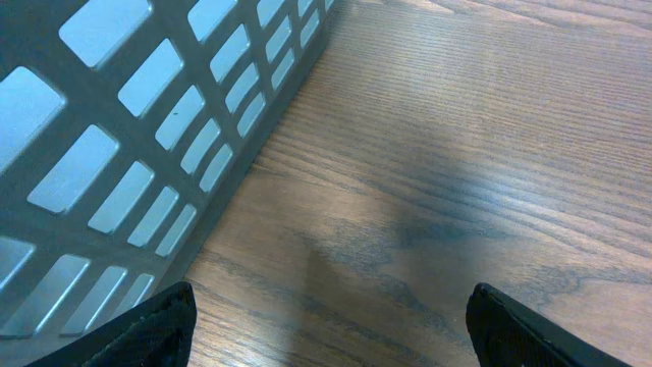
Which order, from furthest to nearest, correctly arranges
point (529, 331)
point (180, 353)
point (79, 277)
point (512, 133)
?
1. point (512, 133)
2. point (79, 277)
3. point (180, 353)
4. point (529, 331)

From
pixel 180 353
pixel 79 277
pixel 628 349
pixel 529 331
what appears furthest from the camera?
pixel 628 349

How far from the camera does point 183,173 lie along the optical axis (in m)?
0.151

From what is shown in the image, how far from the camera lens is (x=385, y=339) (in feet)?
0.577

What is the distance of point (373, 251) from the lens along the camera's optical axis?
0.196 m

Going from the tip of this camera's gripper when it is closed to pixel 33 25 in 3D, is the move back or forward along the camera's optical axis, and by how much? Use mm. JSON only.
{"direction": "back", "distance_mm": 23}

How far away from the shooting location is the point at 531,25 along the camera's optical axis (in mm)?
257

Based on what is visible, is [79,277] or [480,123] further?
[480,123]

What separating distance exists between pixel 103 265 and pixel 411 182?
0.167 m

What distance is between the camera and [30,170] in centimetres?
8.5

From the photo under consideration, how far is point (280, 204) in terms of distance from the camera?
0.708ft

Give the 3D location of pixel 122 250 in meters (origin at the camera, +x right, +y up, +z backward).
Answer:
(-0.083, -0.027, -0.132)

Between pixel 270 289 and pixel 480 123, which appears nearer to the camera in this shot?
pixel 270 289

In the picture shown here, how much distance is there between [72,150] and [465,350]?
0.295 meters

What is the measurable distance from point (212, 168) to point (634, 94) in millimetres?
279

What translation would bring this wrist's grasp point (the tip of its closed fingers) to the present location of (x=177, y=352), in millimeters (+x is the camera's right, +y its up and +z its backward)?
(-40, -12, 5)

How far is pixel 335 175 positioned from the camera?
22.0 centimetres

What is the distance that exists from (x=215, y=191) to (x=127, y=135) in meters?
0.081

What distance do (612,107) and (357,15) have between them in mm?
201

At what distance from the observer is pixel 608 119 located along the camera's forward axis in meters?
0.215

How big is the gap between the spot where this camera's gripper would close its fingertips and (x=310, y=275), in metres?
0.102

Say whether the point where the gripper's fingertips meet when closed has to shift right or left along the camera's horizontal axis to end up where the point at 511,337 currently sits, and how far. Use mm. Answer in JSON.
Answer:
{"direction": "right", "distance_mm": 42}

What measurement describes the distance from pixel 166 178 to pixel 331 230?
101 mm

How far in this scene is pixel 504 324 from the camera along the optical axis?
0.250 ft

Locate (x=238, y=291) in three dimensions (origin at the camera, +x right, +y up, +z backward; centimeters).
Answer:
(-5.3, -6.3, -19.5)

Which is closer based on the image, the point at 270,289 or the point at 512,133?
the point at 270,289

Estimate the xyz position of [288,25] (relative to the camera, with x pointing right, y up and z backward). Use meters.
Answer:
(-0.024, 0.094, -0.198)
